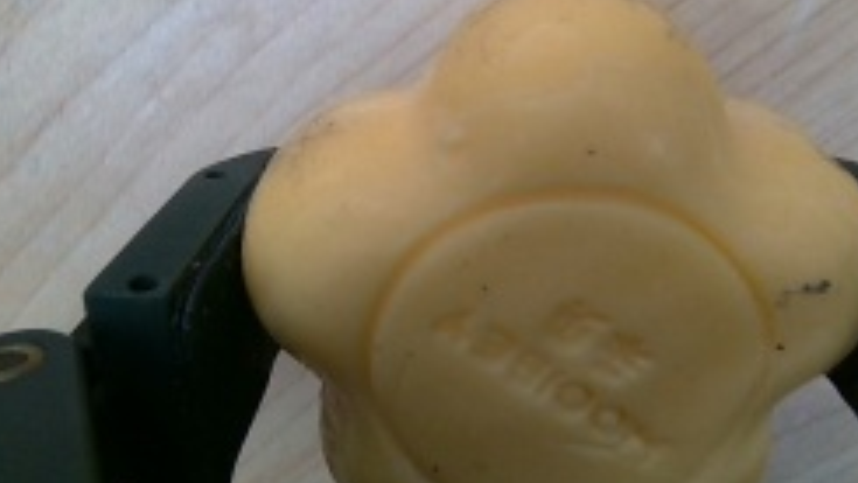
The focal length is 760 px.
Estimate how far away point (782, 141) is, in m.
0.070
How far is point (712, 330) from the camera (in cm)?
6.2
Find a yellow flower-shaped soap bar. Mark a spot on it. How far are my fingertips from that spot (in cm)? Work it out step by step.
Where the fingertips would meet: pixel (527, 243), depth ≈ 11.4 cm
Yellow flower-shaped soap bar: pixel (569, 250), depth ≈ 5.9 cm
Ahead = object depth − fingertip depth = 5.9 − 11.4 = -5.5 cm
Right of the fingertips ≈ -0.1 cm
Down from the fingertips ≈ -0.3 cm
Total distance = √(ahead² + right² + down²) = √((-5.5)² + (-0.1)² + (-0.3)²) = 5.5 cm
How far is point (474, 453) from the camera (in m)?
0.066
